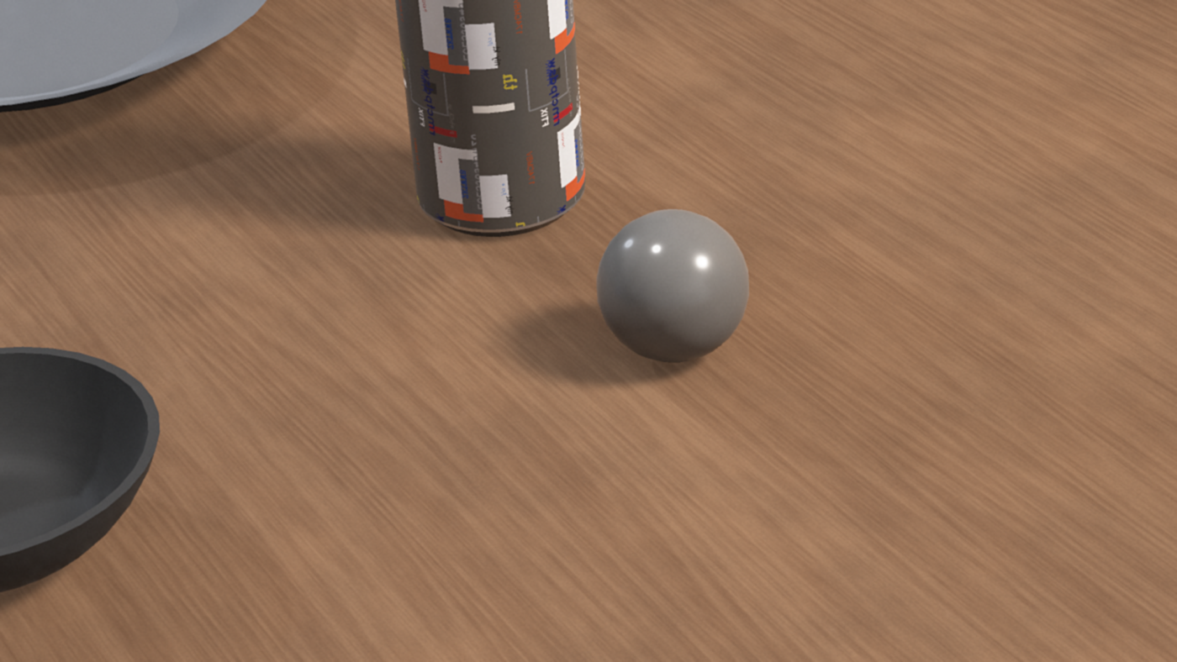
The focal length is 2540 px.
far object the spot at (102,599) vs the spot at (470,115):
the spot at (470,115)
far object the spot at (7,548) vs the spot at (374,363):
the spot at (374,363)
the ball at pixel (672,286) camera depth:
69.0 cm
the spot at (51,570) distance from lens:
63.4 cm
